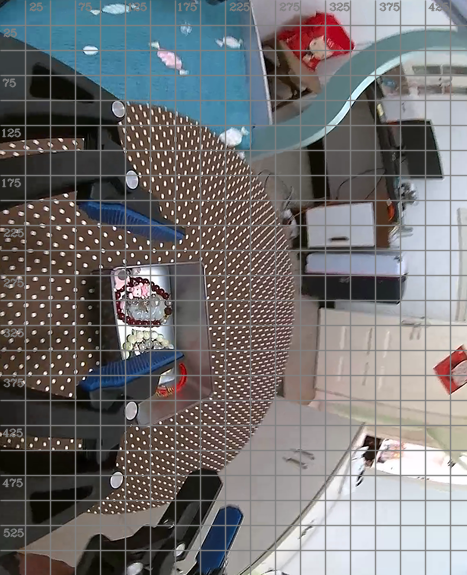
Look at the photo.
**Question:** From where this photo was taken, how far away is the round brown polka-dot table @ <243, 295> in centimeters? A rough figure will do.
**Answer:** About 38 centimetres.

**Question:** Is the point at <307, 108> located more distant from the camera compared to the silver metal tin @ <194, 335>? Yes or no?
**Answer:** Yes.

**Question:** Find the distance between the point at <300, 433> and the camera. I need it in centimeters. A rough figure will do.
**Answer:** About 106 centimetres.

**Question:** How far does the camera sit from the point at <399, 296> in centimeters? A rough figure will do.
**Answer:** About 136 centimetres.

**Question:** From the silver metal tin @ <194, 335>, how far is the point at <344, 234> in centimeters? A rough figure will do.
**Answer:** About 142 centimetres.

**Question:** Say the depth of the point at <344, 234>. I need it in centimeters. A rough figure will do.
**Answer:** About 142 centimetres.

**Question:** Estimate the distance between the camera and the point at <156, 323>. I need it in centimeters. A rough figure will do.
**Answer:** About 26 centimetres.

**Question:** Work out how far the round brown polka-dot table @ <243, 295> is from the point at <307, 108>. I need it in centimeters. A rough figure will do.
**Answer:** About 63 centimetres.

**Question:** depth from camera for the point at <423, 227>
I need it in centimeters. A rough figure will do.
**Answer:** About 148 centimetres.

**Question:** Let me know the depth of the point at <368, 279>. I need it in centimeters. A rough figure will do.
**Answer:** About 149 centimetres.

